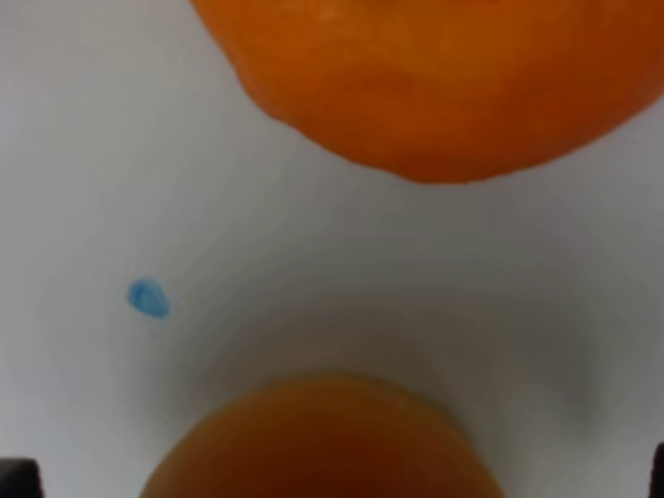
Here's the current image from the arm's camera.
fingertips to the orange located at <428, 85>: 2.6 in
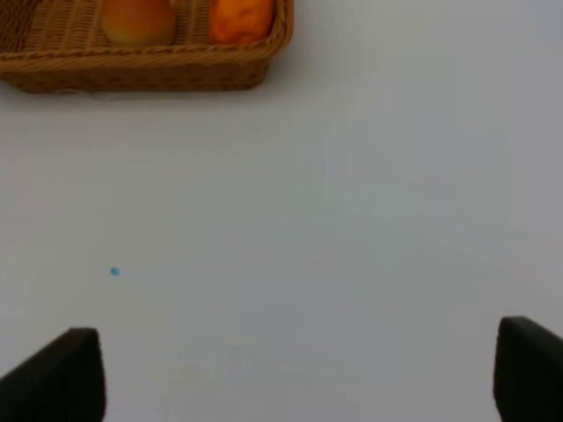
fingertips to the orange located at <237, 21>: 14.9 in
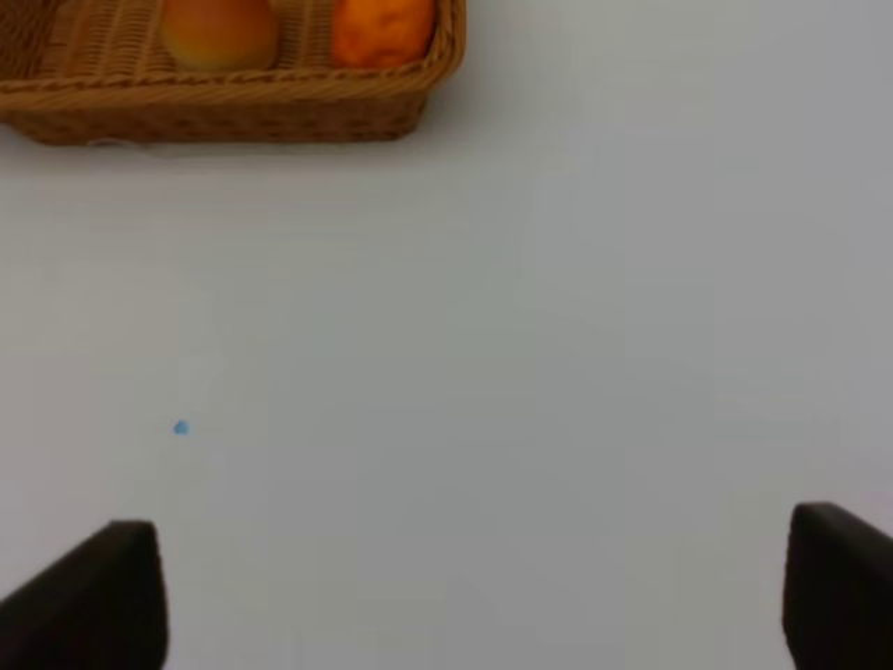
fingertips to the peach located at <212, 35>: 16.7 in
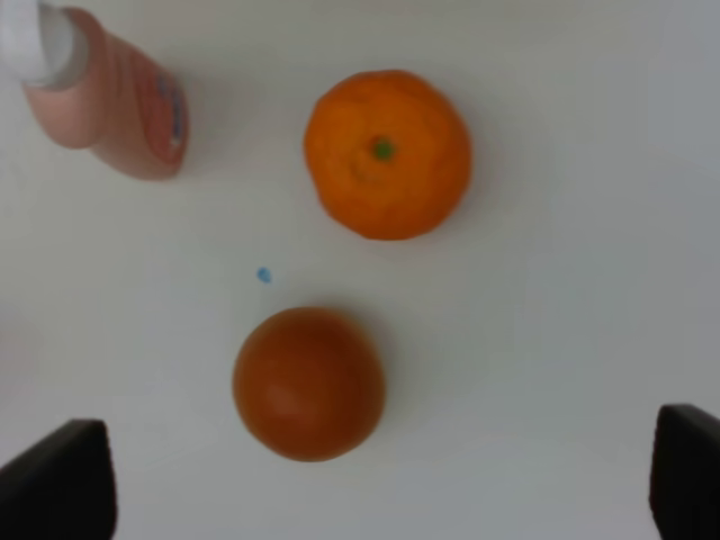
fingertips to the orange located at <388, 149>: 7.0 in
